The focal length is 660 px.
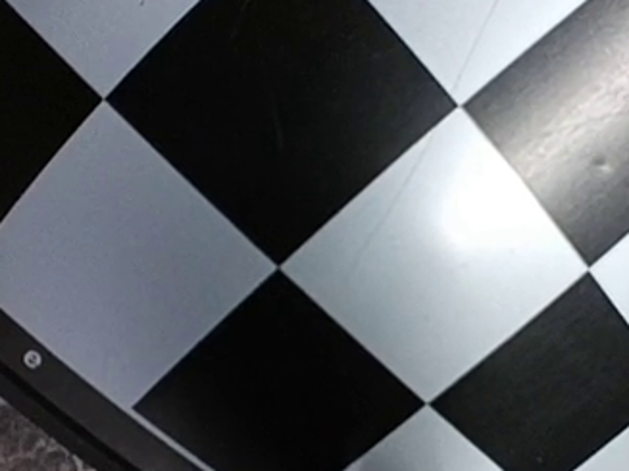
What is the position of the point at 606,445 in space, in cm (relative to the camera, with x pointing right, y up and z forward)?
(5.0, -3.6, 10.2)

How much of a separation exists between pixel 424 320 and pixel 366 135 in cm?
2.7

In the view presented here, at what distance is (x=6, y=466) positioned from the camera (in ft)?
0.380

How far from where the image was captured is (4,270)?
0.279 ft

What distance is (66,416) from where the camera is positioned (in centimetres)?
9.3

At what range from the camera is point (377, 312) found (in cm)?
9.0

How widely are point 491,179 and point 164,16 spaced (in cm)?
4.7

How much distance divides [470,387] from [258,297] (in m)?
0.035

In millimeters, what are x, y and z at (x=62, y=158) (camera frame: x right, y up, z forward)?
(-32, 10, 81)

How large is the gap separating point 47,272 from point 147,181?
0.063 ft

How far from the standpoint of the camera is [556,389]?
9.7cm

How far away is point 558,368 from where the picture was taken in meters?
0.095

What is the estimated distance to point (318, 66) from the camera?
0.079 m

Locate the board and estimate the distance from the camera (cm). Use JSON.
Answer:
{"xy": [435, 208], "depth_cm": 8.6}

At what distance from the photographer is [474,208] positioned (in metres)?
0.086
